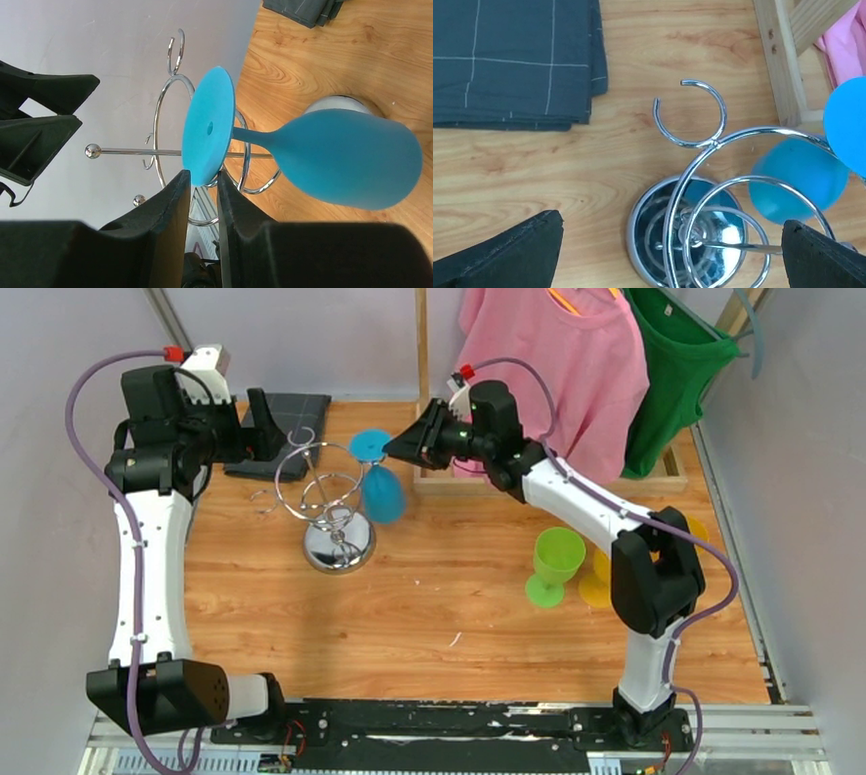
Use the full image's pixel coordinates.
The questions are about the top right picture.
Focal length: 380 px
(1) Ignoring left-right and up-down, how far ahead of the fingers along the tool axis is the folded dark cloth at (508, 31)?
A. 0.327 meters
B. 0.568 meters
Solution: A
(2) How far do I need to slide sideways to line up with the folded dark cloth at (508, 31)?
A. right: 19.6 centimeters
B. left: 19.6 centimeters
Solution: B
